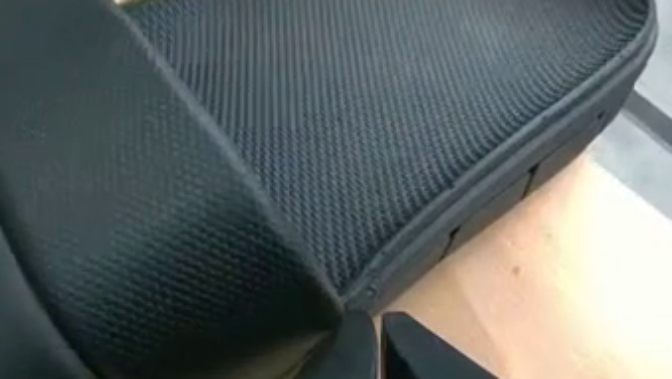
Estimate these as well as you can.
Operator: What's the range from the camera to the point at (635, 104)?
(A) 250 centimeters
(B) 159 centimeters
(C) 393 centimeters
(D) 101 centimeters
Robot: (B)
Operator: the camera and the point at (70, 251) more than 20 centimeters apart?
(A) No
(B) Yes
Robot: (A)
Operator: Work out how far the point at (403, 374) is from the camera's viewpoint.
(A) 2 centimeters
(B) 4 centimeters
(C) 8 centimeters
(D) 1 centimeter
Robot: (C)
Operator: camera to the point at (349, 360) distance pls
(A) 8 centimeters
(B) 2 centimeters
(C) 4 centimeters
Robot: (A)
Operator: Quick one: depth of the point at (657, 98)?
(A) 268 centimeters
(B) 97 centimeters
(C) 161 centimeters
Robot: (C)
